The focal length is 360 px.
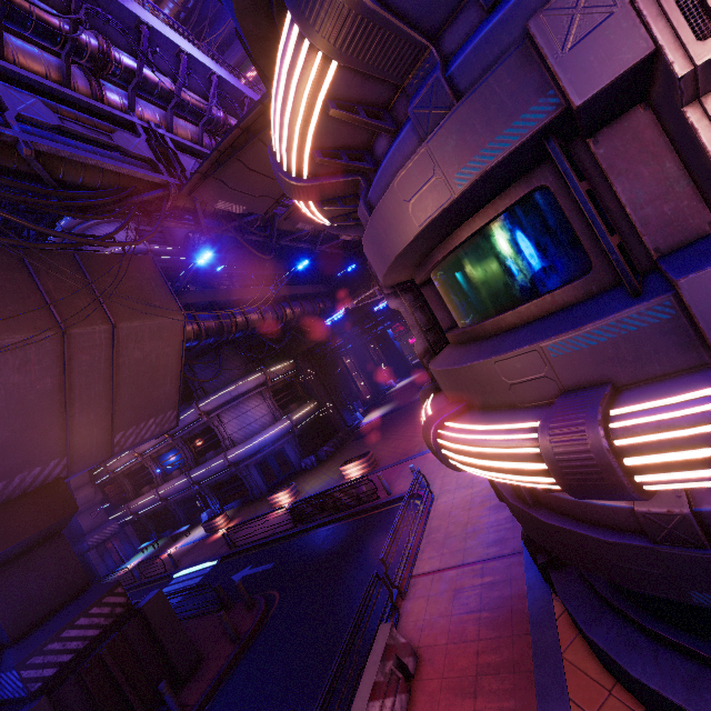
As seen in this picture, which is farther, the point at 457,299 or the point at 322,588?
the point at 322,588

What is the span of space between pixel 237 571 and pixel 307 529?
13.3 ft

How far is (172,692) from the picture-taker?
379 inches

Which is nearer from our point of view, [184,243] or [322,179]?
[322,179]

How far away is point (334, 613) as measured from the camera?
10594mm

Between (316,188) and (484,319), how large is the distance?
3.09 meters

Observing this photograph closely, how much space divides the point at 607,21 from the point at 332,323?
30089 mm

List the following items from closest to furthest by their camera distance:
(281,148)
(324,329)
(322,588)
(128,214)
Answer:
1. (281,148)
2. (128,214)
3. (322,588)
4. (324,329)

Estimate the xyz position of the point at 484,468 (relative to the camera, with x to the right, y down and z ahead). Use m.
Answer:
(1.48, 1.29, 4.08)

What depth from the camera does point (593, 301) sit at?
3.47m

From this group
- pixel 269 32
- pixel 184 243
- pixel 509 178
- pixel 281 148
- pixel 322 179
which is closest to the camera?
pixel 509 178

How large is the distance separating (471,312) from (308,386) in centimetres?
3065

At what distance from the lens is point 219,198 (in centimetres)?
1116

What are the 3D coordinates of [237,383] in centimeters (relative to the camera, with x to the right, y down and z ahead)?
(-951, 228, 2858)

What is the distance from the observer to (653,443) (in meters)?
2.62

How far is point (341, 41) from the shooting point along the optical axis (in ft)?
10.5

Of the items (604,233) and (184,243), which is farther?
(184,243)

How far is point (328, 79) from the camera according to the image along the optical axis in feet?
11.7

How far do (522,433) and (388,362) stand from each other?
174 ft

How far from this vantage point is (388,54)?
3396 millimetres

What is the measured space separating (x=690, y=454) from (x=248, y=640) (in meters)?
13.7

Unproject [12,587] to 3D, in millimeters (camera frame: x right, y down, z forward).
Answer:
(-9317, 6297, 9664)

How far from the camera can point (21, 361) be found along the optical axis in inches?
368
